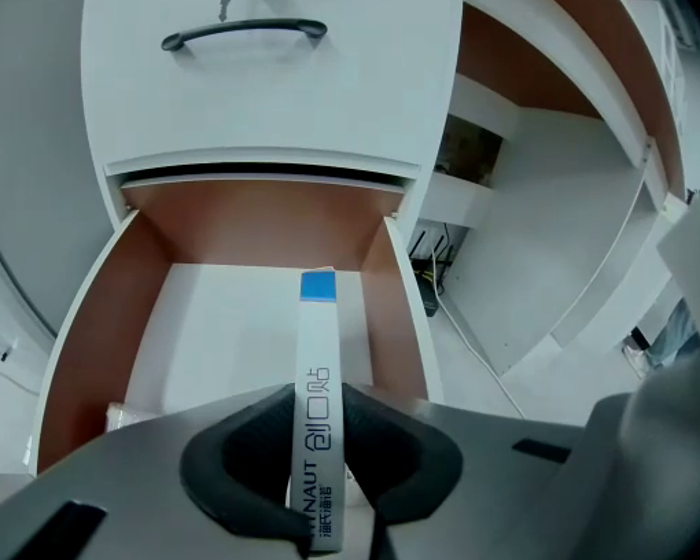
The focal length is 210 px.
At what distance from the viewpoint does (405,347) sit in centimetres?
16.2

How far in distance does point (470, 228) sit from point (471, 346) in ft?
1.420

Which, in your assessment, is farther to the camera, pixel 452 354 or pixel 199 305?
pixel 452 354

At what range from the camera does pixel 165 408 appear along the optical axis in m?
0.138

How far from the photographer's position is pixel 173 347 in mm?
178

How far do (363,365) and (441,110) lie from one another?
0.254 m

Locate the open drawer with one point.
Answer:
(111, 327)

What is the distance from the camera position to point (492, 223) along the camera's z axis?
65.4 cm

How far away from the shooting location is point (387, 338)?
7.52 inches

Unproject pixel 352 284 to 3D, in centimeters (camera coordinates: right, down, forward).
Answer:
(0.3, 0.6, 27.2)

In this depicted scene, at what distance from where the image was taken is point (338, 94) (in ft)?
0.408

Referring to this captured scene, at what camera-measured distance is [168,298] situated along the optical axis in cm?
21.1

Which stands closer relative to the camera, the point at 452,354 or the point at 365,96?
the point at 365,96

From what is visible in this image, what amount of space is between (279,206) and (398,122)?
133 mm

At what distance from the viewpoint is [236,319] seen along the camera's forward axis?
0.222 m

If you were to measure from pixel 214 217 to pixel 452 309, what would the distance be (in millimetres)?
844

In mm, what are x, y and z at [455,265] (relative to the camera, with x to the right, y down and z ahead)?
(436, -60, 836)

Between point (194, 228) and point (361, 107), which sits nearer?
point (361, 107)
